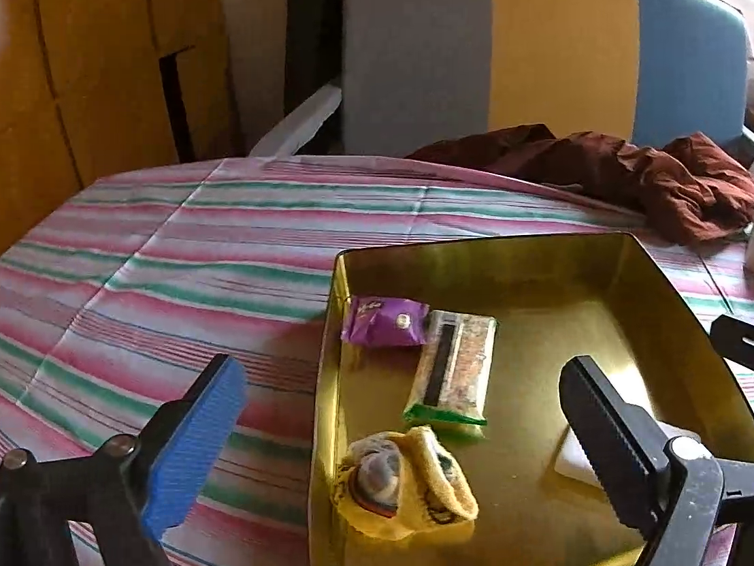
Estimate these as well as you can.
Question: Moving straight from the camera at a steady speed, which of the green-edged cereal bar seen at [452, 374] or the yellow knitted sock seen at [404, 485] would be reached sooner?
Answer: The yellow knitted sock

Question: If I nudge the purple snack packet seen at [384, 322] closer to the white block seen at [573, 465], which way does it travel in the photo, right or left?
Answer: Right

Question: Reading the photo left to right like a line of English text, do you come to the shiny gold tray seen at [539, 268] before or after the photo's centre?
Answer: After

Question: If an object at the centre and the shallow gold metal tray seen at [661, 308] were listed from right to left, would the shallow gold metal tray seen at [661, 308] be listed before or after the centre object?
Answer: Before

